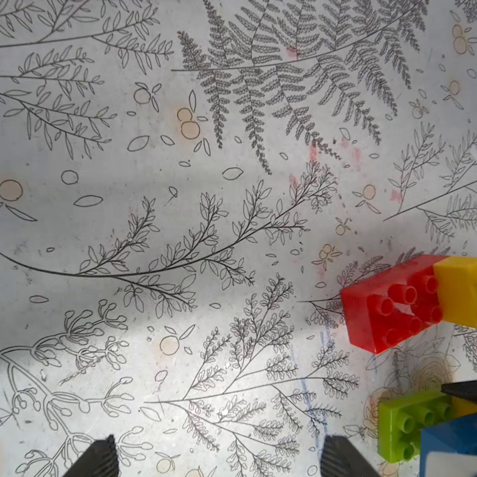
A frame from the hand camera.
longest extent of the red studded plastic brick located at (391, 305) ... 5.1 cm
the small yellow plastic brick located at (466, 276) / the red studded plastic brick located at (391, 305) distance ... 4.0 cm
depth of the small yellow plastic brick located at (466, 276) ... 16.7 cm
